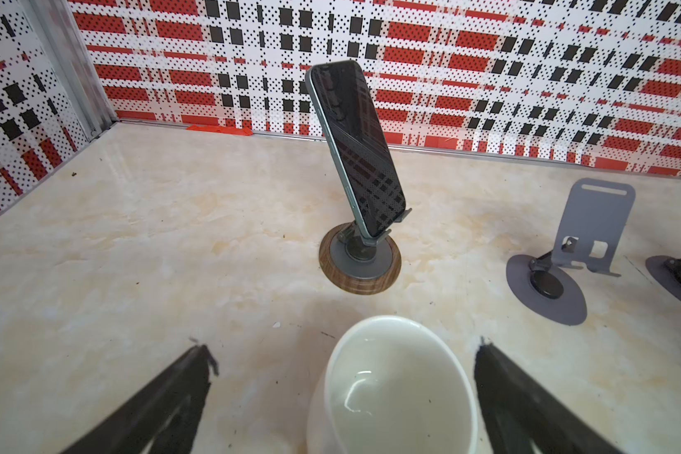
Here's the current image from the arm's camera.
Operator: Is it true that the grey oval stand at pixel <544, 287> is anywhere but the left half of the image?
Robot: yes
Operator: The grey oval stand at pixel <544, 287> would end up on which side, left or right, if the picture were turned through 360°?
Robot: right
